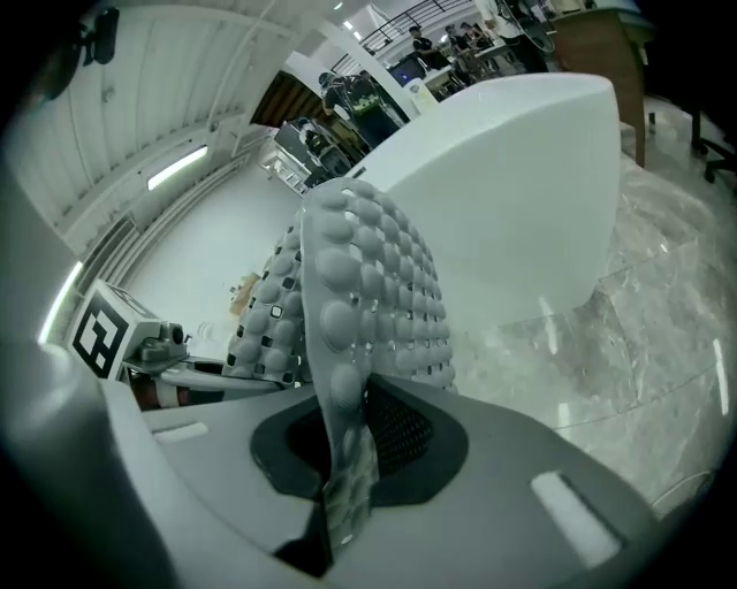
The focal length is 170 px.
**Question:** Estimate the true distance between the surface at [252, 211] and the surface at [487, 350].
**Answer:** They're about 515.3 cm apart.

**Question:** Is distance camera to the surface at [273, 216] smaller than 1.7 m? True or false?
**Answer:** false

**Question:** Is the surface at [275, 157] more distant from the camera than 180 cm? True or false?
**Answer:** true

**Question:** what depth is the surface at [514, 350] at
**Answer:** Close to 40.6 cm.

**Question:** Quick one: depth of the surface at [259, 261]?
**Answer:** I'd say 373.2 cm.

